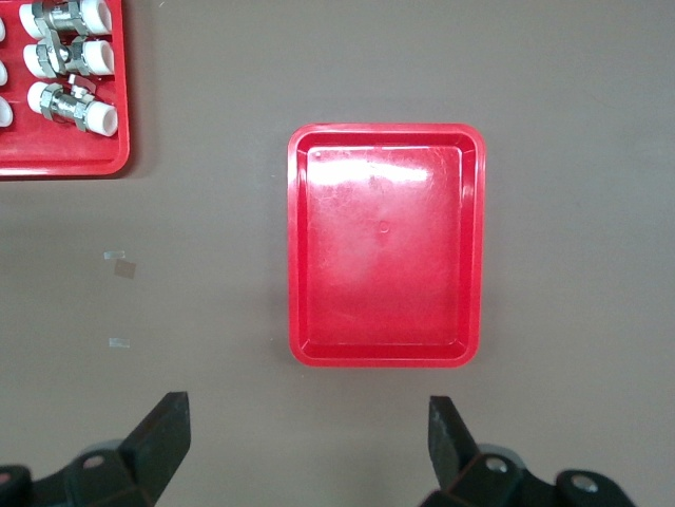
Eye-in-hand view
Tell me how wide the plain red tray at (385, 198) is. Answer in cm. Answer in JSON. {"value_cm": 25.9}
